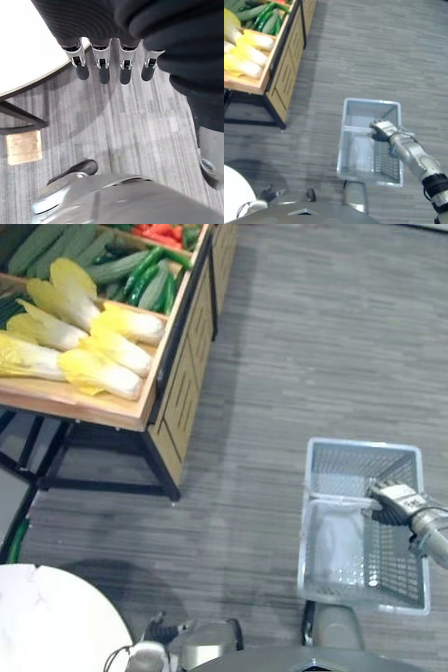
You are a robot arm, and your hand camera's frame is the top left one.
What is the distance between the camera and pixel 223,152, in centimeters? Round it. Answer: 9
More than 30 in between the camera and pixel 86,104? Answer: No
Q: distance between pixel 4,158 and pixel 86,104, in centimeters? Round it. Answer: 39
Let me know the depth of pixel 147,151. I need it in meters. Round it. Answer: 0.62
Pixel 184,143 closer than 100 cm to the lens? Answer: Yes
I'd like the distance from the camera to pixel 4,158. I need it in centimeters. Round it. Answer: 58
